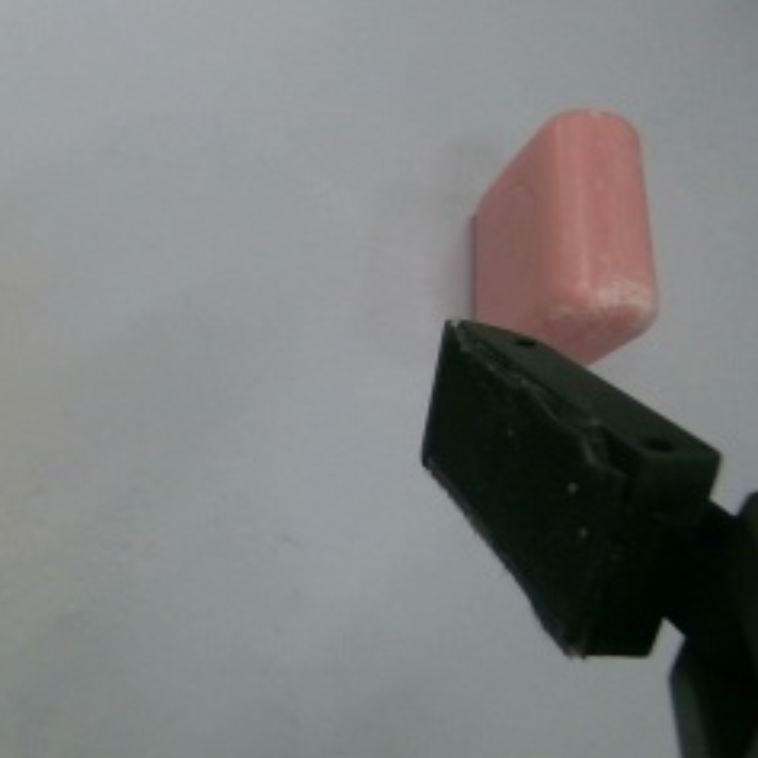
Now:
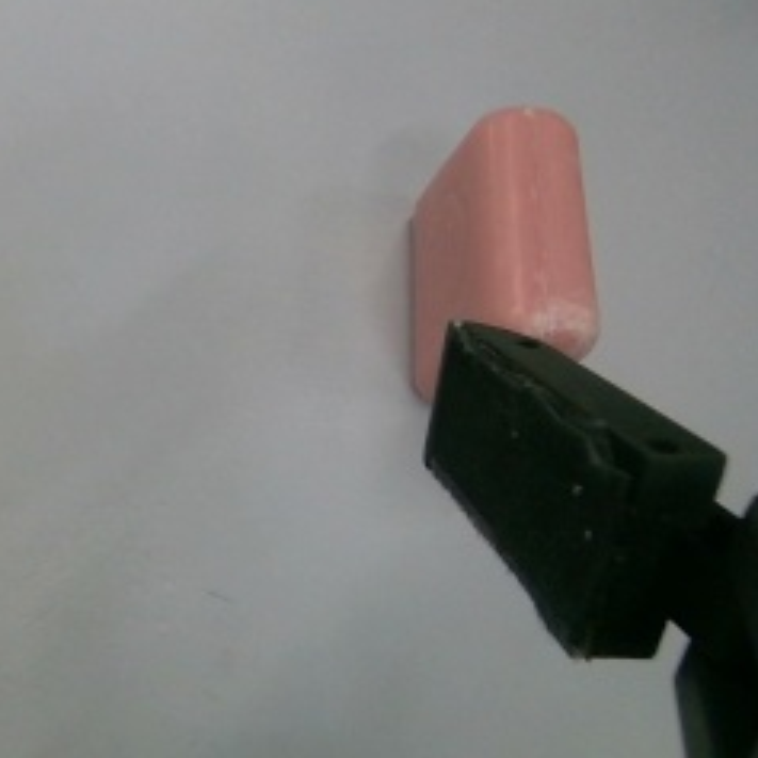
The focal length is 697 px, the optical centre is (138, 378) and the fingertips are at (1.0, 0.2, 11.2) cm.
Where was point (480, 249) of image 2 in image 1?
[547, 233]
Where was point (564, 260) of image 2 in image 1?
[627, 244]
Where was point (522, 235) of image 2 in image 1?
[588, 219]
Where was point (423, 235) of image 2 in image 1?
[486, 227]
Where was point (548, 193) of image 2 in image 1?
[612, 185]
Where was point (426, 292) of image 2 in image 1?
[489, 278]
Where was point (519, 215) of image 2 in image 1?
[585, 203]
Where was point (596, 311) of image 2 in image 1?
[656, 290]
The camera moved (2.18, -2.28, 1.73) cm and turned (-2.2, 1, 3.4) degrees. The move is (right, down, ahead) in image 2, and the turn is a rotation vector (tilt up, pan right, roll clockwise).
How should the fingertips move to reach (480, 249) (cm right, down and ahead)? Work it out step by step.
In image 1: (547, 233)
Lens distortion: small
With the camera's turn undone = (547, 233) rotated by (2.2, -1, -3.4) degrees = (524, 183)
Disparity in y = 183 - 249 = -66 px
Pixels from centre = 183 - 378 = -195 px
Depth = (focal length × move down - pixels from centre × move ahead) / disparity = (697 × (-2.28) - (-195) × 1.73) / (-66) = (-1589.16 - (-337.35)) / (-66) = -1251.81 / (-66) = 19.0 cm
Right of the camera = (x - centre x) × depth / focal length = (480 - 138) × 19.0 / 697 = 9.3 cm
Down from the camera = (y - centre y) × depth / focal length = (249 - 378) × 19.0 / 697 = -3.5 cm
Offset = (right, down, depth) - fingertips = (9.3, -3.5, 19.0) - (1.0, 0.2, 11.2) = (8.3, -3.7, 7.8) cm
Between the fingers? no
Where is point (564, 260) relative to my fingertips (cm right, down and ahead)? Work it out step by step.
In image 1: (627, 244)
Lens distortion: small
With the camera's turn undone = (627, 244) rotated by (2.2, -1, -3.4) degrees = (604, 189)
Disparity in y = 189 - 260 = -71 px
Pixels from centre = 189 - 378 = -189 px
Depth = (focal length × move down - pixels from centre × move ahead) / disparity = (697 × (-2.28) - (-189) × 1.73) / (-71) = (-1589.16 - (-326.97)) / (-71) = -1262.19 / (-71) = 17.8 cm
Right of the camera = (x - centre x) × depth / focal length = (564 - 138) × 17.8 / 697 = 10.9 cm
Down from the camera = (y - centre y) × depth / focal length = (260 - 378) × 17.8 / 697 = -3.0 cm
Offset = (right, down, depth) - fingertips = (10.9, -3.0, 17.8) - (1.0, 0.2, 11.2) = (9.9, -3.2, 6.6) cm
Between the fingers? no
